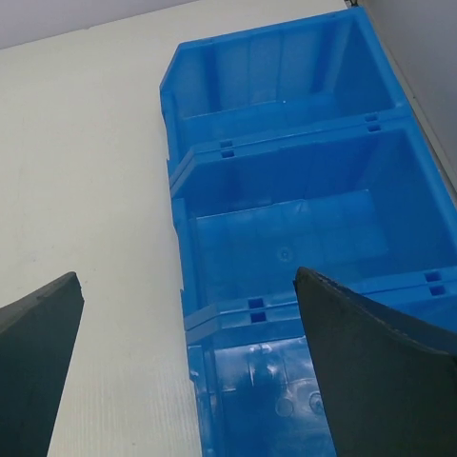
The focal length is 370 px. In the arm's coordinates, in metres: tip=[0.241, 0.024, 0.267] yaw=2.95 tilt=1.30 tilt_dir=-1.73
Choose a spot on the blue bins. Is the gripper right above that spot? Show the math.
Blue bins: at (188, 275)
Going straight down, the gripper lands at: (219, 339)
Offset right in the picture ≈ -0.030 m
Offset up in the picture ≈ 0.065 m
Picture right, in the arm's axes = (cos(yaw), sin(yaw)) = (cos(2.95), sin(2.95)) = (-0.982, 0.190)
Picture up, in the arm's axes = (-sin(yaw), cos(yaw)) = (-0.190, -0.982)
Move = offset right × picture right + offset up × picture up = -0.030 × (-0.982, 0.190) + 0.065 × (-0.190, -0.982) = (0.017, -0.070) m
Target = tip + move = (0.241, 0.024) + (0.017, -0.070) = (0.258, -0.046) m
Length of the move = √(0.017² + (-0.070)²) = 0.072 m
Lined up (within 0.02 m)? 0.072 ≥ 0.02, so no
